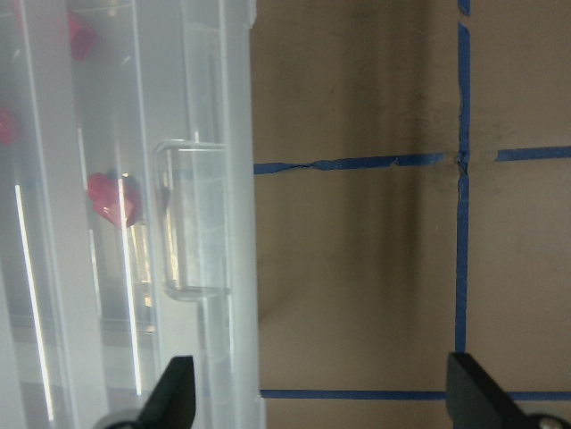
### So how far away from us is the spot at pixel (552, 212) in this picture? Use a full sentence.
Relative to the camera, the spot at pixel (552, 212) sits at a depth of 14.7 inches.

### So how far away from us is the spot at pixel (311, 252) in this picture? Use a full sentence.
Relative to the camera, the spot at pixel (311, 252) sits at a depth of 16.0 inches.

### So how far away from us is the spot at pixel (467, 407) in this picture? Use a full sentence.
Relative to the camera, the spot at pixel (467, 407) sits at a depth of 5.0 inches.

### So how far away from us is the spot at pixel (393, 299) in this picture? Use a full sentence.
Relative to the camera, the spot at pixel (393, 299) sits at a depth of 16.0 inches.

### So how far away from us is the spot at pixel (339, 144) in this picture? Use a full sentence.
Relative to the camera, the spot at pixel (339, 144) sits at a depth of 15.1 inches.

